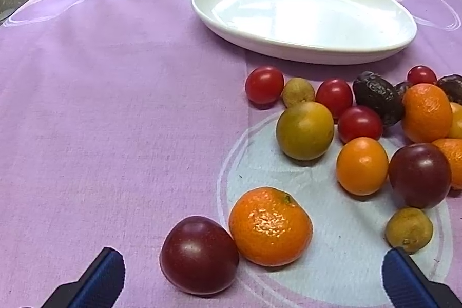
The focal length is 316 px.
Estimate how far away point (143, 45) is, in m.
0.304
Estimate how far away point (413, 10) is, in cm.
39.0
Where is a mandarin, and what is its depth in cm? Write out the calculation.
Position in the image: (270, 226)
Opposite edges: (240, 197), (296, 259)
Size in the image = √((296 − 240)² + (259 − 197)²) = 84 px
Physical size ≈ 4.3 cm
Distance = focal length × physical size ÷ size in the image = 316 × 4.3 ÷ 84 = 16.2 cm
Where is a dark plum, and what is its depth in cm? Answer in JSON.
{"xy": [199, 254], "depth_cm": 13.5}
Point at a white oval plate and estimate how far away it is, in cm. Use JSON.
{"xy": [304, 16], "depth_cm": 34.6}
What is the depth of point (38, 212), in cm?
18.0
